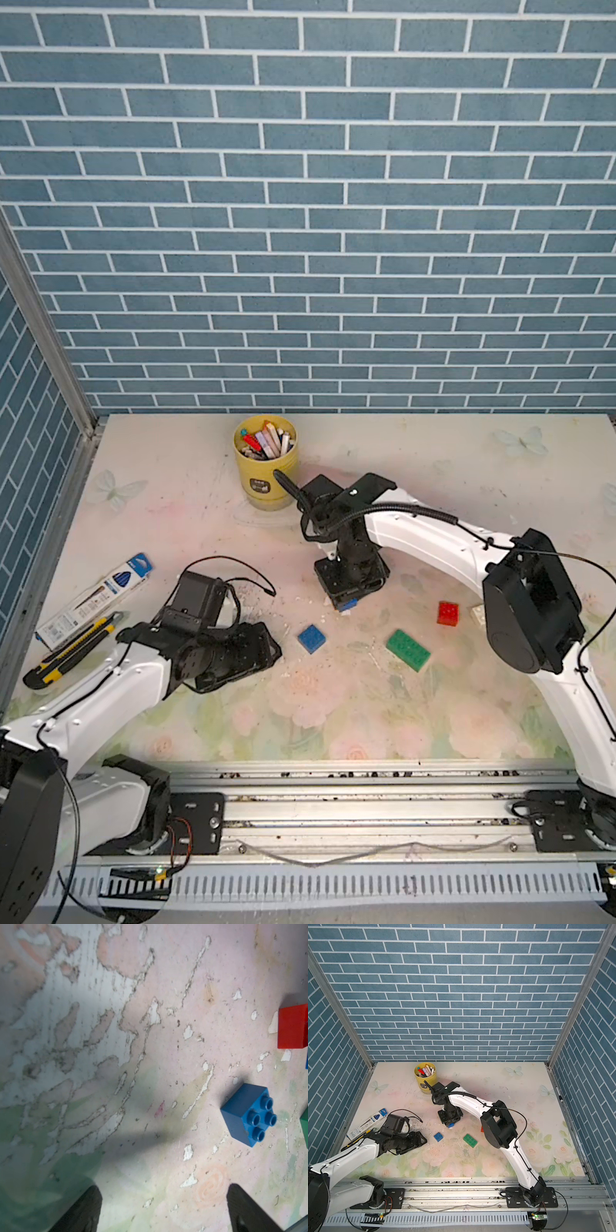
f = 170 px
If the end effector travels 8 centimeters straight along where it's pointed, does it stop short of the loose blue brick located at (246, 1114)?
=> No
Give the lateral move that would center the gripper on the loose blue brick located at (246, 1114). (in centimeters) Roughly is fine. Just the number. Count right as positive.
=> 6
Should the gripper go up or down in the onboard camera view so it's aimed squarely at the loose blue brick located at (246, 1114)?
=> up
